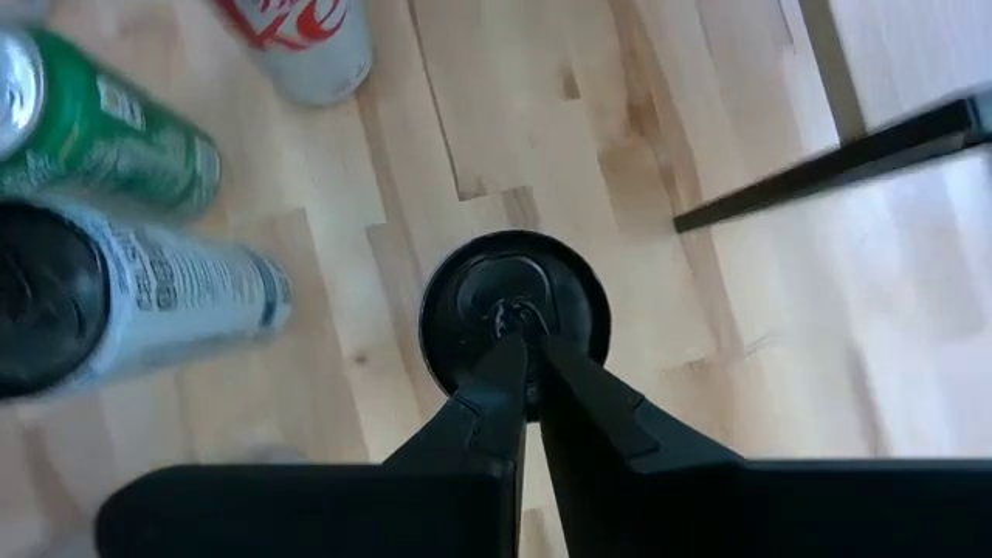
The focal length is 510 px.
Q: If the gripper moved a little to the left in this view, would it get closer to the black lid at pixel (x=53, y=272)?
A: yes
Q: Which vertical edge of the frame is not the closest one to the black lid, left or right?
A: right
